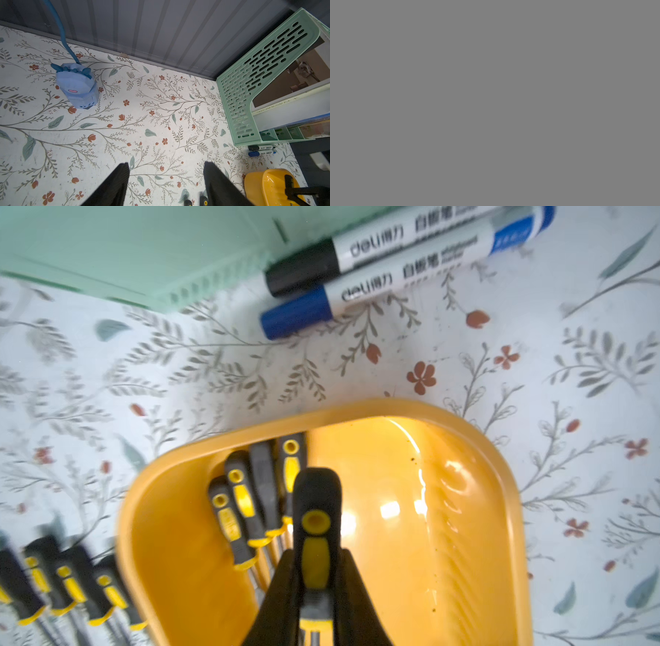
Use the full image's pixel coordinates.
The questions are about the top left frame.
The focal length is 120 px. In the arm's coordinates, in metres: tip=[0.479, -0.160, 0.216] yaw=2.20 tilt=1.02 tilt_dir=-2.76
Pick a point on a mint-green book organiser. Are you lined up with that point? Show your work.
Mint-green book organiser: pixel (240, 93)
Going straight down, the gripper lands at: (132, 169)
Gap right in the picture: about 0.312 m
Gap up in the picture: about 0.206 m
Picture right, in the arm's axes = (cos(yaw), sin(yaw)) = (cos(2.20), sin(2.20)) = (-0.589, 0.808)
Picture up, in the arm's axes = (-sin(yaw), cos(yaw)) = (-0.808, -0.589)
Move = gap right * picture right + gap up * picture up = 0.312 * (-0.589, 0.808) + 0.206 * (-0.808, -0.589) = (-0.350, 0.131) m
Goal = tip + move = (0.479, -0.160) + (-0.350, 0.131) = (0.129, -0.029) m
Distance to move = sqrt((-0.350)^2 + 0.131^2) = 0.374 m
Lined up (within 0.02 m)? 0.374 >= 0.02, so no
